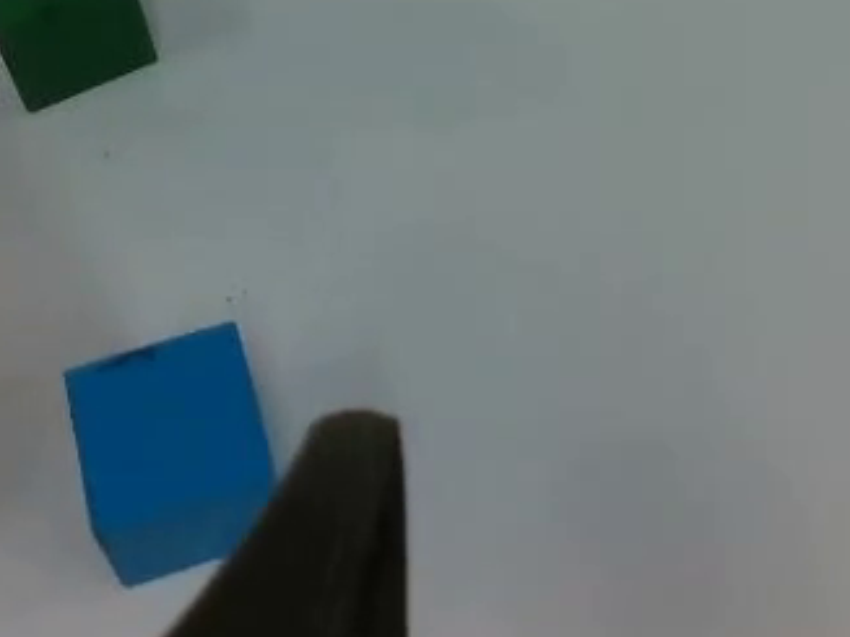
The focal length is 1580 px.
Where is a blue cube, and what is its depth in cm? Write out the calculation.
Location: (167, 419)
Endpoints: (144, 350), (199, 561)
Apparent size = √((199 − 144)² + (561 − 350)²) = 218 px
Actual size ≈ 6.3 cm
Depth = focal length × actual size / apparent size = 1580 × 6.3 / 218 = 45.7 cm
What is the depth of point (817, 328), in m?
0.507
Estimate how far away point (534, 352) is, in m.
0.503
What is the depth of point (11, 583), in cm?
46.2
